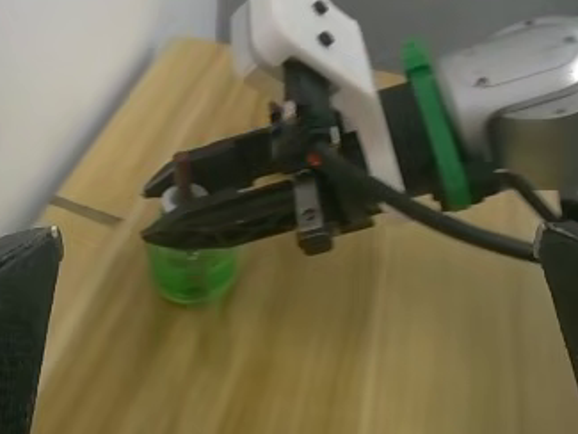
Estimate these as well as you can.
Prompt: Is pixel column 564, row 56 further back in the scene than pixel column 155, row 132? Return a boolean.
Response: false

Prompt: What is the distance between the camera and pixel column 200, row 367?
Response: 12.4 inches

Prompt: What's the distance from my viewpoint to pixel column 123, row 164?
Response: 16.4 inches

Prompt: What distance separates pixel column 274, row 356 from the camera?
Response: 12.8 inches

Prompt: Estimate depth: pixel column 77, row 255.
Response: 13.9 inches

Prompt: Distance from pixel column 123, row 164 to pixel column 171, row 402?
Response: 6.6 inches

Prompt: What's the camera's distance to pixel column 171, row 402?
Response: 11.8 inches

